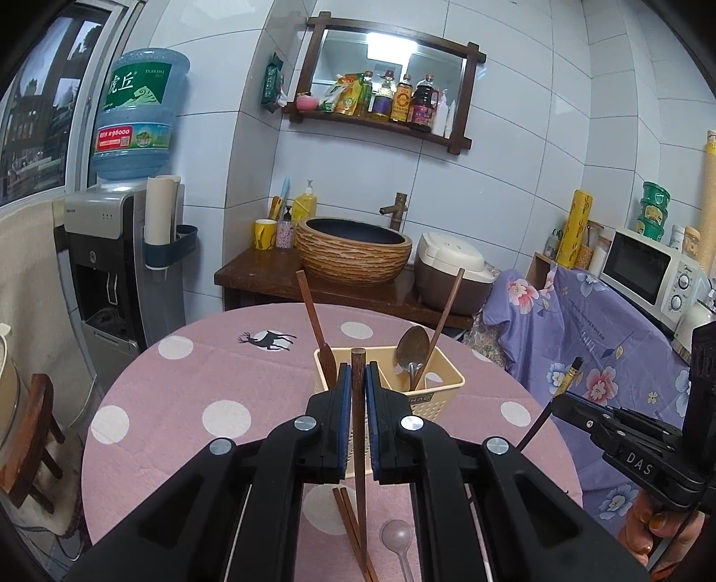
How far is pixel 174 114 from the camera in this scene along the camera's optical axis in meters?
0.52

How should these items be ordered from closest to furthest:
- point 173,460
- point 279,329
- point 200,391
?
point 173,460 < point 200,391 < point 279,329

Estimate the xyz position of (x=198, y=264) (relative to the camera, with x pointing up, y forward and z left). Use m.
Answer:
(0.115, 0.782, 0.523)

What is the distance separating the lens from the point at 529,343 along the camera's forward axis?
733 mm

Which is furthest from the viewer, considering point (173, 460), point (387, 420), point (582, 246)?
point (582, 246)

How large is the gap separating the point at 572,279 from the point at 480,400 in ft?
2.67

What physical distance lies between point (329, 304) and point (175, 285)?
0.53 metres

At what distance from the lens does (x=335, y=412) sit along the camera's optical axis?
0.08 meters

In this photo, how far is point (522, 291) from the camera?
76.4cm

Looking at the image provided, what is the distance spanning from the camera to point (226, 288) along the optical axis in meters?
0.82

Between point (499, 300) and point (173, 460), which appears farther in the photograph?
point (499, 300)

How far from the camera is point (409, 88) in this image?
0.80m

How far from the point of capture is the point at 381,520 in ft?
0.76

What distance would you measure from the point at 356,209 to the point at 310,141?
0.35 metres

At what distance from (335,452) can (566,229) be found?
1.30m

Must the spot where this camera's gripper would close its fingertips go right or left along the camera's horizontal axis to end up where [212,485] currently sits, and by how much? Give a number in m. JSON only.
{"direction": "left", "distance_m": 0.034}

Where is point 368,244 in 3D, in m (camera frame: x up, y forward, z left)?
(0.150, 0.731, -0.026)

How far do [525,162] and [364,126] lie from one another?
29.16 inches

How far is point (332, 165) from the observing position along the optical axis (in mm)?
1018

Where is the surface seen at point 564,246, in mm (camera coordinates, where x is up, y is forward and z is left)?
(237, 940, -902)

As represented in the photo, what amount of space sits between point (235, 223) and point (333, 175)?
1.493 ft

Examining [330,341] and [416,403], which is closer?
[416,403]

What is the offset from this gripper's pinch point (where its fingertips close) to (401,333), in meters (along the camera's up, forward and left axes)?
(-0.042, 0.496, -0.100)

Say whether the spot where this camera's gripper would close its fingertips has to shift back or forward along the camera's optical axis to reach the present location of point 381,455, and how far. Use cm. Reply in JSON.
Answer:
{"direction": "back", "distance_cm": 6.4}

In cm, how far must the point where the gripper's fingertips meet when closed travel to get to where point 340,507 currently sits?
22.2

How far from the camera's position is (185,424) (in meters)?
0.29

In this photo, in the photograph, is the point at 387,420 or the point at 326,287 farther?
the point at 326,287
